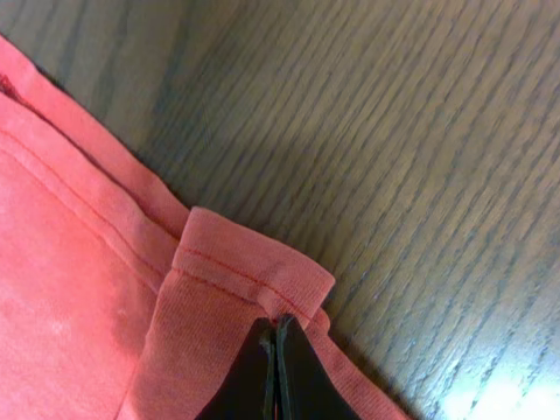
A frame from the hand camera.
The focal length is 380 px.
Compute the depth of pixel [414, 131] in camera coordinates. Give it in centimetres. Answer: Pixel [414, 131] has a depth from the camera of 11.7 centimetres.
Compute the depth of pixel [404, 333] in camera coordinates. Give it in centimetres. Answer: Pixel [404, 333] has a depth from the camera of 11.4 centimetres.
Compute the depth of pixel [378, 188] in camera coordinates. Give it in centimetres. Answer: Pixel [378, 188] has a depth from the camera of 11.8 centimetres.
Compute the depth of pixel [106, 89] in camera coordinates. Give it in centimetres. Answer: Pixel [106, 89] has a depth from the camera of 13.6 centimetres.
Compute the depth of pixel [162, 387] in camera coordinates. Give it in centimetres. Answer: Pixel [162, 387] has a depth from the camera of 12.2 centimetres.
